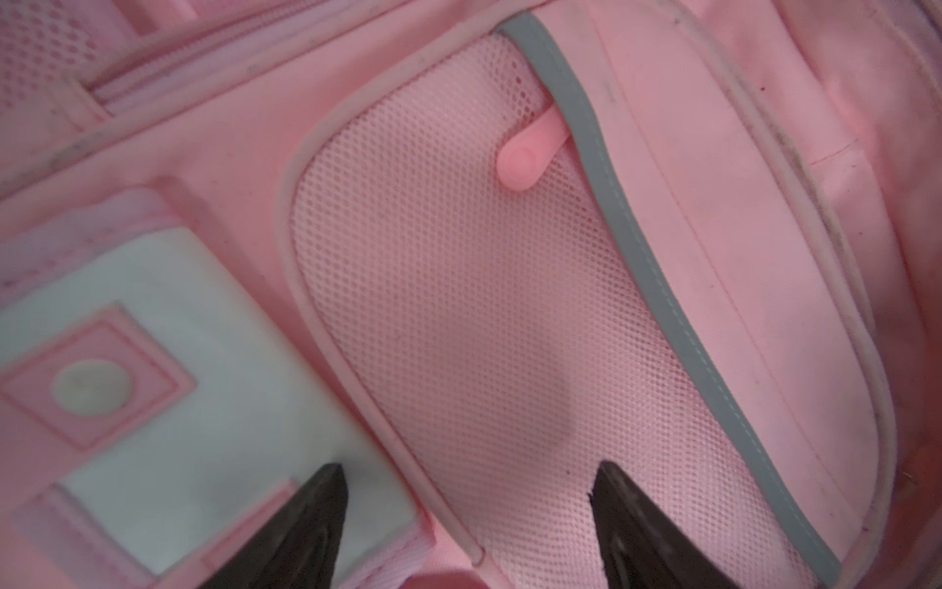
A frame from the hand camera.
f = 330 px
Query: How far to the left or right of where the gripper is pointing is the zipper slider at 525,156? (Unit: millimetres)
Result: 17 millimetres to the right or so.
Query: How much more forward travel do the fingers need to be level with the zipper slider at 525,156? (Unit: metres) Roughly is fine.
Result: It's 0.04 metres.
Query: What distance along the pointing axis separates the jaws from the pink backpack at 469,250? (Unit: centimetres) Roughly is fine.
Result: That'd be 4 centimetres.
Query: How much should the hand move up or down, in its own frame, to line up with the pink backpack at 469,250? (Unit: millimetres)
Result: Go 53 millimetres up.
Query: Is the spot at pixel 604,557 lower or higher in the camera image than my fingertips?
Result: In the camera image, the spot at pixel 604,557 appears lower than the fingertips.
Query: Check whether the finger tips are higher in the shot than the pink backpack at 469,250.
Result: No.
